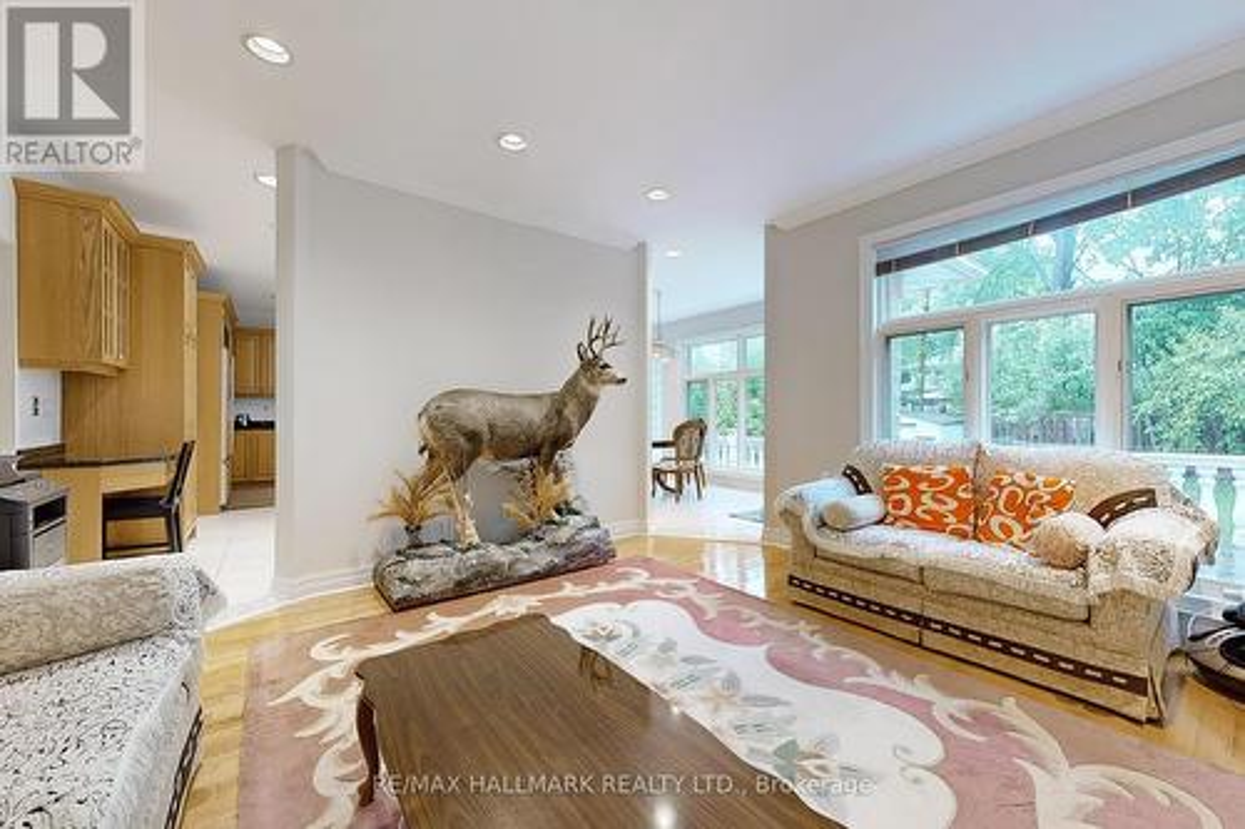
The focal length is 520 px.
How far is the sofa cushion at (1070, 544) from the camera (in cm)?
218.0
